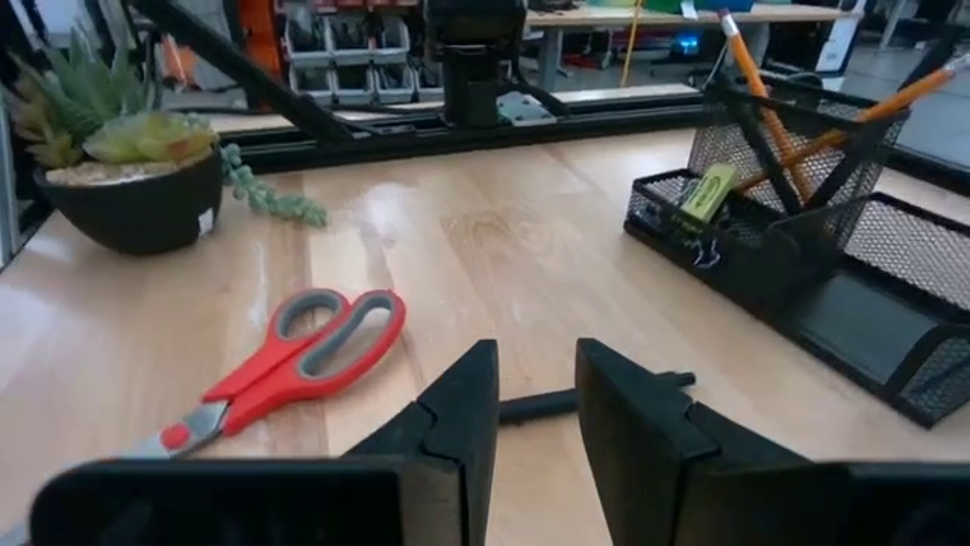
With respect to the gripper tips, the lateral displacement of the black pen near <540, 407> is 1.2 cm right.
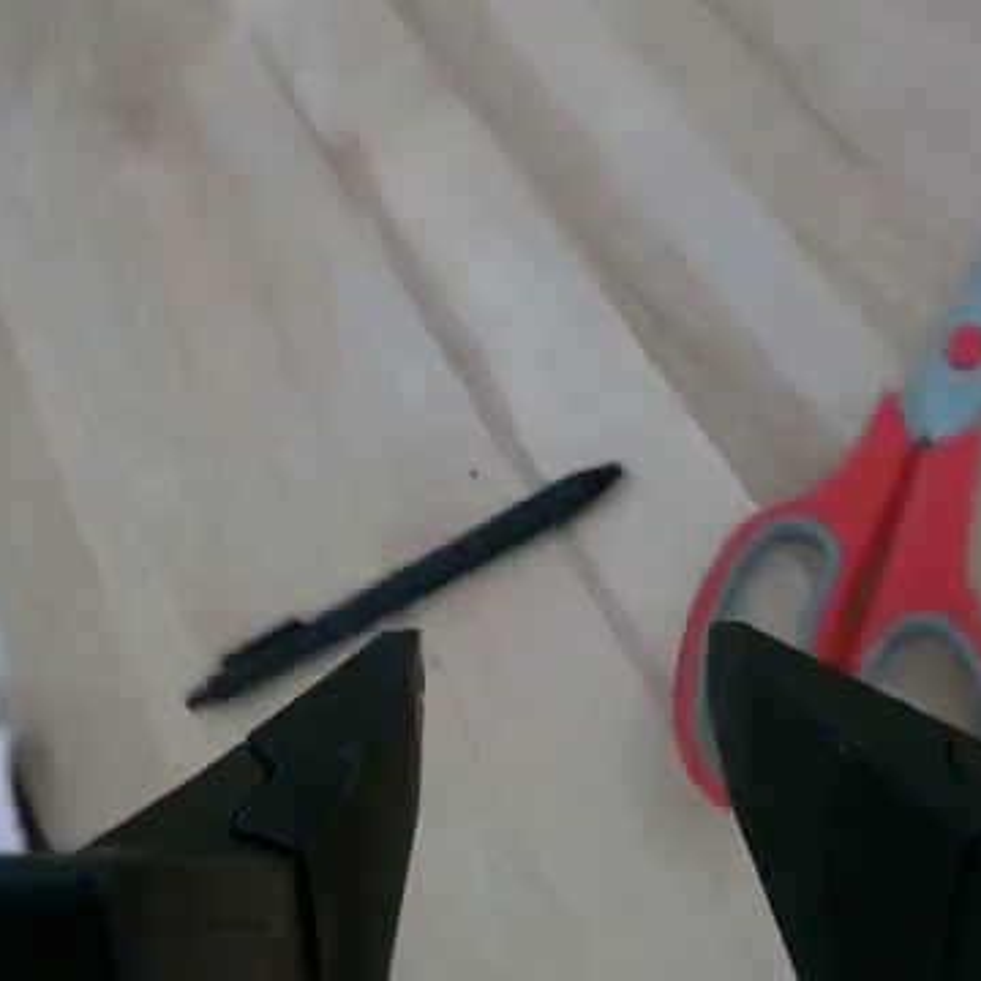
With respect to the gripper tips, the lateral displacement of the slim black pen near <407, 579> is 2.9 cm left.
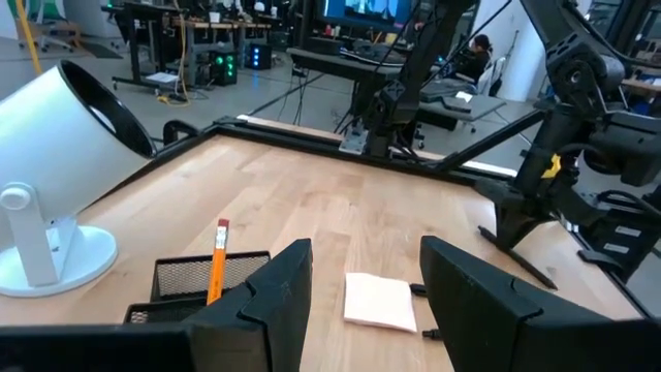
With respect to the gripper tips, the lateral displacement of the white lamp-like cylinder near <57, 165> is 23.0 cm left.
